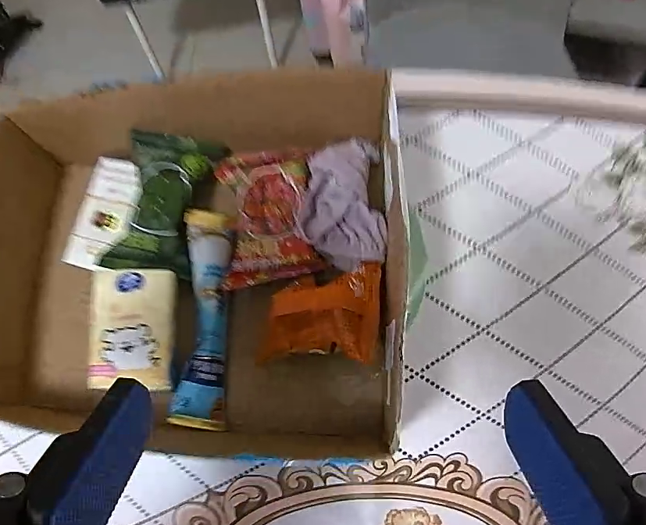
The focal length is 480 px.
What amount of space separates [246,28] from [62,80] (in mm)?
672

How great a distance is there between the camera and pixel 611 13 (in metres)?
0.795

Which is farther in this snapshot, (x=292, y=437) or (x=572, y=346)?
(x=572, y=346)

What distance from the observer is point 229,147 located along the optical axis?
0.411 meters

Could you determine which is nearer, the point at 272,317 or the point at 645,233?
the point at 272,317

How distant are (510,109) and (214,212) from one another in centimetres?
29.2

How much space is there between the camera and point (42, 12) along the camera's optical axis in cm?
153.5

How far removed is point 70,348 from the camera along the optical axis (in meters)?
0.382

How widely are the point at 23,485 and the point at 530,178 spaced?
42.5 cm

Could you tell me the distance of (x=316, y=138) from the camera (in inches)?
15.75

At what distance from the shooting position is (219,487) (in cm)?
35.0

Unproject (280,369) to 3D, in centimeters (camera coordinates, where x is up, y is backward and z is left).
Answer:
(-8.2, -36.3, 3.2)

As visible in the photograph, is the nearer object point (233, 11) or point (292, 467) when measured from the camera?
point (292, 467)

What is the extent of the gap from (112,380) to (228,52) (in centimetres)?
127.5

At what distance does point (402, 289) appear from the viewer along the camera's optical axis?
0.273 m

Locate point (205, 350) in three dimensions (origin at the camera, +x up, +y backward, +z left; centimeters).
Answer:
(-6.6, -34.8, 8.8)

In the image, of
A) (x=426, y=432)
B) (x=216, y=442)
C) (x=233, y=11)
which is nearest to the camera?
(x=216, y=442)

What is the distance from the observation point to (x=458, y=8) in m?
0.806

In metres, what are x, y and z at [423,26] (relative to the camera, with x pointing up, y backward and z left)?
(0.438, -0.803, -0.187)

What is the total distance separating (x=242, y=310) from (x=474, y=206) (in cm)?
21.3

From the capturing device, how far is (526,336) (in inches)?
14.26

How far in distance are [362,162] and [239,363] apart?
18.4cm

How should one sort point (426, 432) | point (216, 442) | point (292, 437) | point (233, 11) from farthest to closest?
point (233, 11) > point (426, 432) > point (292, 437) > point (216, 442)
